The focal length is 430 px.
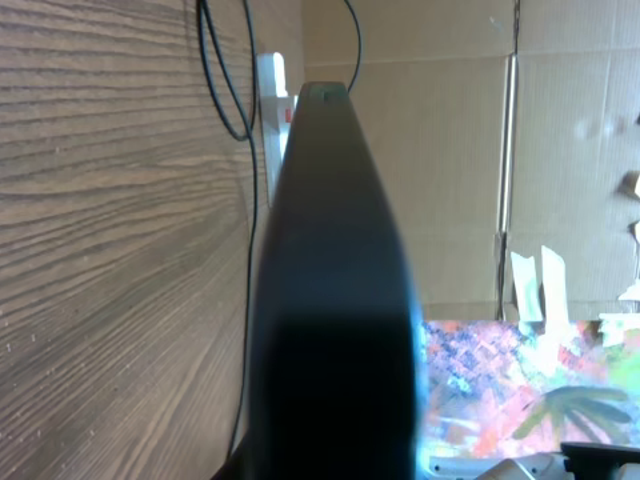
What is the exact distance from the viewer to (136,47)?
28.0cm

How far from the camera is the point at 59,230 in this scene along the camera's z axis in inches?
8.21

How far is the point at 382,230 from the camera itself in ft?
0.176

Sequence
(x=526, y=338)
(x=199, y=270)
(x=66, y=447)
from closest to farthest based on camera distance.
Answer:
(x=66, y=447), (x=199, y=270), (x=526, y=338)

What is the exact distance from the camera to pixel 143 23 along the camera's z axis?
0.943 feet

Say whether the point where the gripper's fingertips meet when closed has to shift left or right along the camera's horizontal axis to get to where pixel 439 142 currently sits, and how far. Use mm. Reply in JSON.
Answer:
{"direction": "right", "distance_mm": 261}

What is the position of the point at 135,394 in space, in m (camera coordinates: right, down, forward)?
(-0.114, 0.096, 0.270)

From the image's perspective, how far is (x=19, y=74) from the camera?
0.187 m

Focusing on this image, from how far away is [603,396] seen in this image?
105.6 centimetres

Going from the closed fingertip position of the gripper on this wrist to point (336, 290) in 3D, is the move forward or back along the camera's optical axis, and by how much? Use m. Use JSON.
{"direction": "back", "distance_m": 0.048}

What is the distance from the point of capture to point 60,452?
0.207 m

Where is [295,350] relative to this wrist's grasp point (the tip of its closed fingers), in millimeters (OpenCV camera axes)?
(-4, -23, -51)

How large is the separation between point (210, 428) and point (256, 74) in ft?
1.361

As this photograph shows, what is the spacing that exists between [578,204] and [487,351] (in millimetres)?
407

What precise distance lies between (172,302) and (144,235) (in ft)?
0.200

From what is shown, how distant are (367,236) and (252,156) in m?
0.482

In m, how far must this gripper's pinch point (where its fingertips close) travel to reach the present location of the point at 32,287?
0.161

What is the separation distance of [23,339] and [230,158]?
0.973ft

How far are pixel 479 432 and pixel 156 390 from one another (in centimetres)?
106.9

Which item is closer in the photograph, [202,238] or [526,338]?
[202,238]

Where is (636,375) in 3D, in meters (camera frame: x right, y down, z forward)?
(0.773, 0.330, 1.028)

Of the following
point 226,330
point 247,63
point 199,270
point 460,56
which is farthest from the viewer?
point 460,56

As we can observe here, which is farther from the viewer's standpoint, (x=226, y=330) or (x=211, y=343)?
(x=226, y=330)

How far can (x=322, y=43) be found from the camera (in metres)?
0.928

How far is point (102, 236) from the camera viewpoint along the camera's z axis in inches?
9.52

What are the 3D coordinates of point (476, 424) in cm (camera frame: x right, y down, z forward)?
(41.2, 48.6, 112.3)

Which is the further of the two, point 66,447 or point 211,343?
point 211,343
